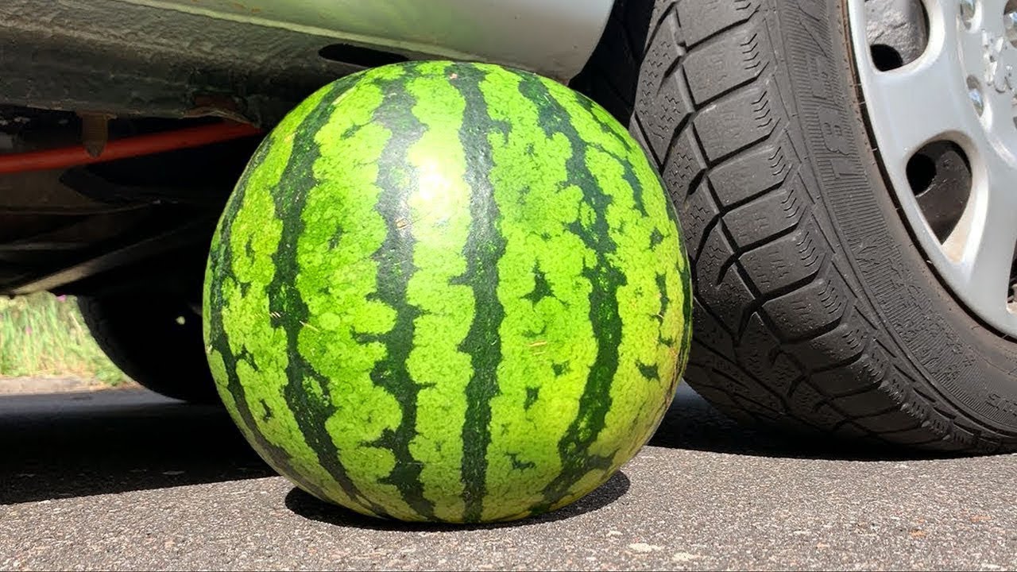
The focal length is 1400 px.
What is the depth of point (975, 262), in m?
0.922
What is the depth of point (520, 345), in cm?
67.1
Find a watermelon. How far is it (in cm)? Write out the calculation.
Location: (447, 294)
Edge pixels: (207, 294), (687, 294)
Size in the image = 687 − 207 = 480 px
True size ≈ 23.5 cm
Distance = focal length × true size ÷ size in the image = 1400 × 23.5 ÷ 480 = 68.5 cm
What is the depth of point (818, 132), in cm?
83.1
